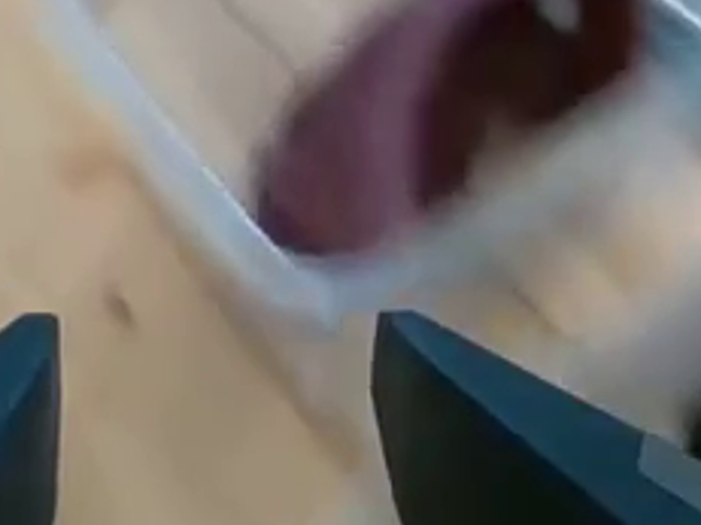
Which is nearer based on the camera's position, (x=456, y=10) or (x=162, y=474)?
(x=456, y=10)

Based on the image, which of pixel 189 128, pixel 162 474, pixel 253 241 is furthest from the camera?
pixel 189 128

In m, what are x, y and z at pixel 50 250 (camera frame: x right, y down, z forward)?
(-0.142, -0.005, 0.453)

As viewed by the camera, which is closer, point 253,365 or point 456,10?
point 456,10

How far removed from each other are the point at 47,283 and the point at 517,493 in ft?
1.292

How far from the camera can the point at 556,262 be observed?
457 millimetres

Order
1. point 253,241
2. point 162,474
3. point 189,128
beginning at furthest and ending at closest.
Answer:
point 189,128 > point 162,474 > point 253,241

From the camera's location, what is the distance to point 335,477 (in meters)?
0.409

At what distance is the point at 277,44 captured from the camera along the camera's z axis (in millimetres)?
520

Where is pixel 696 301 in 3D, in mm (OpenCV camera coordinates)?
(141, 16, 451)

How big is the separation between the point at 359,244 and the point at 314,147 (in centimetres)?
4.1

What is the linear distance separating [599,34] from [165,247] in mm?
221

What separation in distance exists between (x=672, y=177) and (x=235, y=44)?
0.722ft

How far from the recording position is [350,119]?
30.3cm

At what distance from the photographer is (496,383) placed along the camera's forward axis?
9.1 centimetres

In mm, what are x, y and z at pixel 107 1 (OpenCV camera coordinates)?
(-134, -146, 531)

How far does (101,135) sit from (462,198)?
0.821 ft

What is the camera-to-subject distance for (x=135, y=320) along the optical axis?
1.436ft

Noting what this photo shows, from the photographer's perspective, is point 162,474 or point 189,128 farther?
point 189,128

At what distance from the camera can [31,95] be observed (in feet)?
1.634

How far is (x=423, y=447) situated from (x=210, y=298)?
35.5 centimetres

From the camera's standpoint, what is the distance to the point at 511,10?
11.84 inches

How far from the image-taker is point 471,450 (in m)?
0.087
